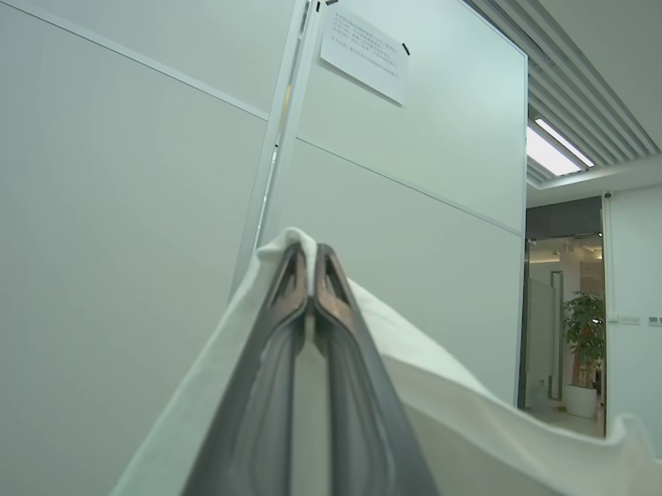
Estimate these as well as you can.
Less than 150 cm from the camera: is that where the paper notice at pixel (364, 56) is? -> yes
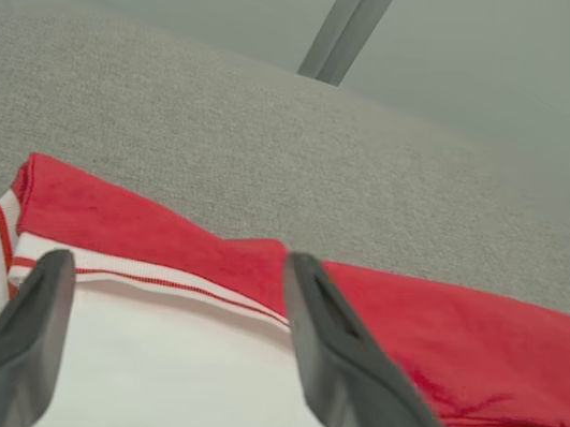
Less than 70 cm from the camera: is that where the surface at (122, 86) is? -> yes
